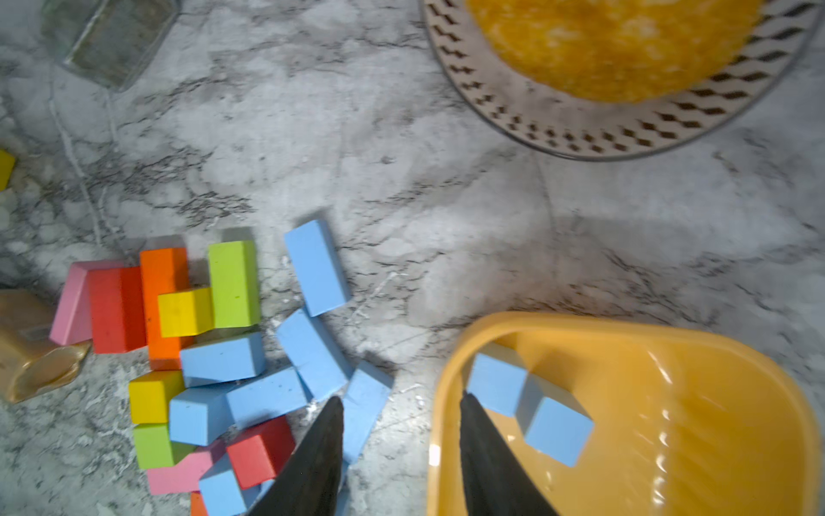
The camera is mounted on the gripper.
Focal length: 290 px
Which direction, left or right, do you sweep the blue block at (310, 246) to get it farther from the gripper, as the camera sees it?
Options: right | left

left

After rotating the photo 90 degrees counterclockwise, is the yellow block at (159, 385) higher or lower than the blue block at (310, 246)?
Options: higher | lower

lower

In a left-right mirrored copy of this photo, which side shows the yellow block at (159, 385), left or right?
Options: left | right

right

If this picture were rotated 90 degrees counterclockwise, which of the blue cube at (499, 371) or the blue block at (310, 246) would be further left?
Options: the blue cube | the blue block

the blue block

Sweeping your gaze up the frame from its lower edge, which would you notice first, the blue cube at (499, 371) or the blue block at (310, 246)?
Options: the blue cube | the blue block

the blue cube

